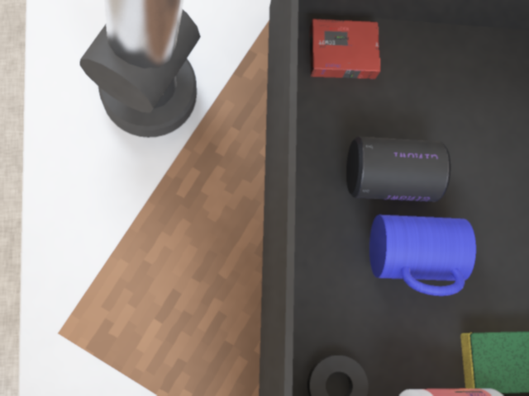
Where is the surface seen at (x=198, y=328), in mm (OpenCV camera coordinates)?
(-77, 154, 732)

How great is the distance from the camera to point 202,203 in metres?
0.766

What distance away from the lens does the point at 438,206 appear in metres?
0.794

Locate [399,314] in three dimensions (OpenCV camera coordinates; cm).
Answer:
(16.5, 14.2, 75.8)

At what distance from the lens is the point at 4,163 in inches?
66.11

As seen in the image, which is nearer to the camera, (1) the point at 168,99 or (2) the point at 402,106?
(1) the point at 168,99

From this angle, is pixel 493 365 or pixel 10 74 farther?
pixel 10 74

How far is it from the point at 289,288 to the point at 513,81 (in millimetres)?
503

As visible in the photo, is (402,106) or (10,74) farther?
(10,74)

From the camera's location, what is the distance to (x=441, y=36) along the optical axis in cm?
84.9

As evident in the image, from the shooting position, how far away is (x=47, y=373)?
0.705 m

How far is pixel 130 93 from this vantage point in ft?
2.156

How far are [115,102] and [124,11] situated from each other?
244 mm

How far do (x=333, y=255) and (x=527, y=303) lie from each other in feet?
0.826

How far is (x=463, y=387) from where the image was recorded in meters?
0.746

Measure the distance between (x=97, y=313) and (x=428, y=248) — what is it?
1.274 feet

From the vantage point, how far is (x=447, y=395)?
2.131 feet
